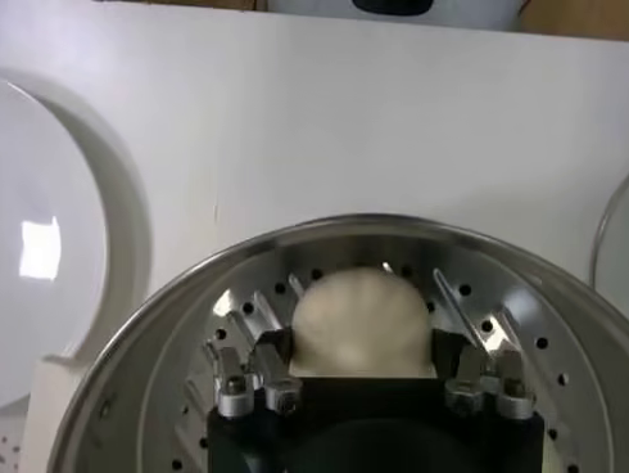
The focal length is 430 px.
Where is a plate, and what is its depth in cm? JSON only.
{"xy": [16, 219], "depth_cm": 40.2}
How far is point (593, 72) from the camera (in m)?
0.383
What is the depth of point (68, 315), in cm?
39.6
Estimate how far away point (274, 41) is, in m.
0.388
